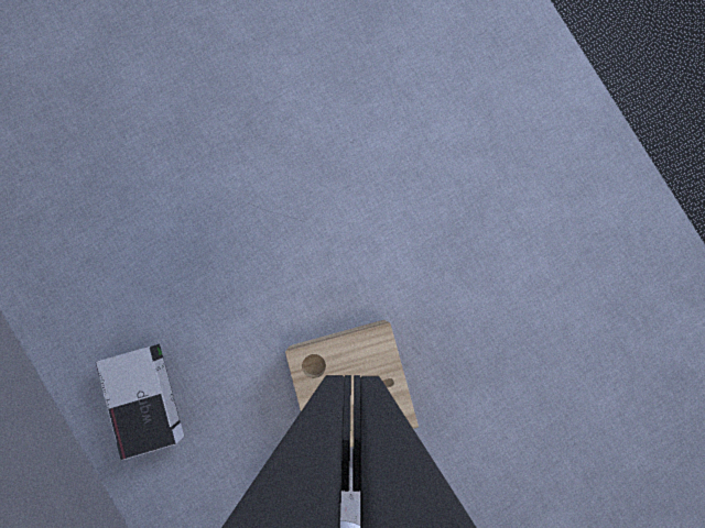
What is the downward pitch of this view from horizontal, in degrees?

85°

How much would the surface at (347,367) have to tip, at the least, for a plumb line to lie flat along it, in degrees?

90°

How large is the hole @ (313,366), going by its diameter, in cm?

2cm

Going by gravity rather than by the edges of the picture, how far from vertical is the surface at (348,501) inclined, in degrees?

0°

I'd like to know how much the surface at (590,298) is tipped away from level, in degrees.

0°

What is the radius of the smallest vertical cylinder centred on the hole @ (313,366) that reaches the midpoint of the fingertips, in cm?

3cm

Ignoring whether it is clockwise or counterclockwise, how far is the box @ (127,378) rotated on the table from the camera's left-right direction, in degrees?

74°

